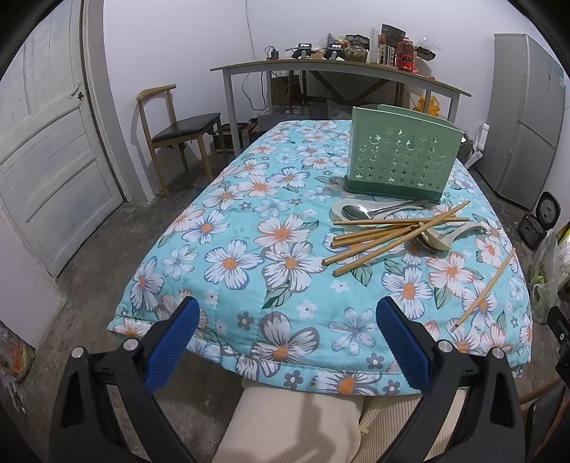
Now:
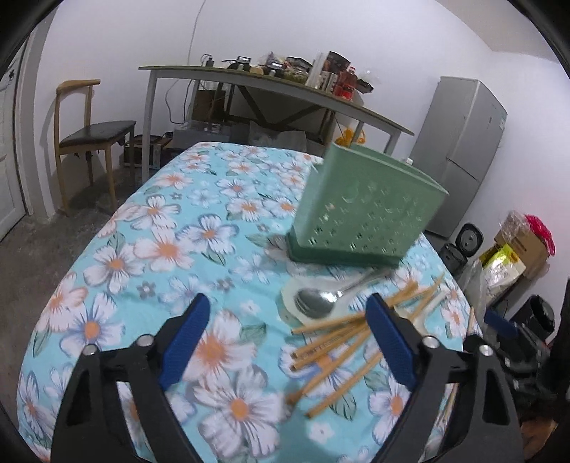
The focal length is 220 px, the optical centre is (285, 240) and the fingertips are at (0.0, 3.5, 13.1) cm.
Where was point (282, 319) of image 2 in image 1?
[331, 220]
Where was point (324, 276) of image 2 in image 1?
[368, 200]
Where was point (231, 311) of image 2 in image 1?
[298, 214]
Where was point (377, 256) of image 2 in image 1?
[415, 189]
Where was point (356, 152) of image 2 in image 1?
[374, 109]
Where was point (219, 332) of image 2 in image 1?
[288, 224]
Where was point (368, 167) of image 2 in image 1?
[384, 117]
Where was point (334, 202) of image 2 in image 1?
[365, 145]
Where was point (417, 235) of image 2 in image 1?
[448, 173]
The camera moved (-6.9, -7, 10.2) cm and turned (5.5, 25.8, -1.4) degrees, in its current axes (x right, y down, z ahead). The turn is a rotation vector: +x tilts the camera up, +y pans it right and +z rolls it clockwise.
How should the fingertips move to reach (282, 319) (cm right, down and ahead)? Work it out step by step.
In image 1: (331, 220)
Lens distortion: small
Without the rotation = (331, 220) rotated by (-5.5, -25.8, 1.4) degrees = (230, 241)
Shift in y = 241 − 319 = -78 px
Pixels from centre = 241 − 240 = 1 px
Depth = (focal length × move down − pixels from centre × move ahead) / shift = (220 × (-7) − 1 × 10.2) / (-78) = (-1540 − 10.2) / (-78) = -1550.2 / (-78) = 19.9 cm
Right of the camera ≈ -0.2 cm
Down from the camera ≈ 7.5 cm
From the fingertips = (right, down, depth) − fingertips = (-0.2, 7.5, 19.9) − (0.0, 3.5, 13.1) = (-0.2, 4.0, 6.8) cm
Would closing now pinch that exact spot? no
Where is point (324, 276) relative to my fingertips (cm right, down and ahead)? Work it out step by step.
In image 1: (368, 200)
Lens distortion: too large to triangulate
Depth by eye ≈ 25.1 cm
Right of the camera = (x − centre x) × depth / focal length = (324 − 285) × 25.1 / 220 = 4.4 cm
Down from the camera = (y − centre y) × depth / focal length = (276 − 240) × 25.1 / 220 = 4.1 cm
From the fingertips = (right, down, depth) − fingertips = (4.4, 4.1, 25.1) − (0.0, 3.5, 13.1) = (4.4, 0.6, 12.0) cm
Would closing now pinch that exact spot? no
